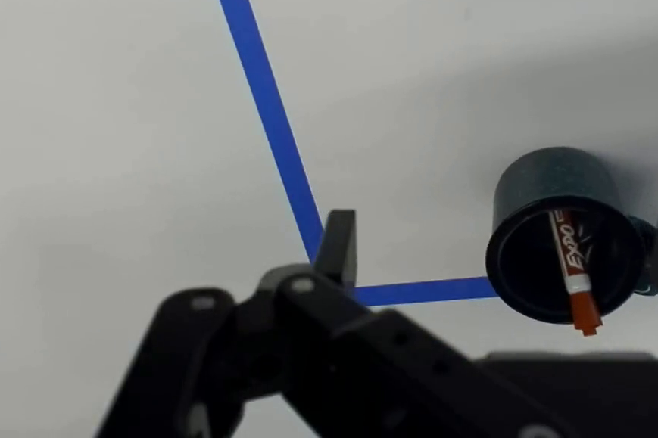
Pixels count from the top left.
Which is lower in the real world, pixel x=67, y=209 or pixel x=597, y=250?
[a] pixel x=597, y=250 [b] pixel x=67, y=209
[b]
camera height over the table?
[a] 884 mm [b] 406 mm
[b]
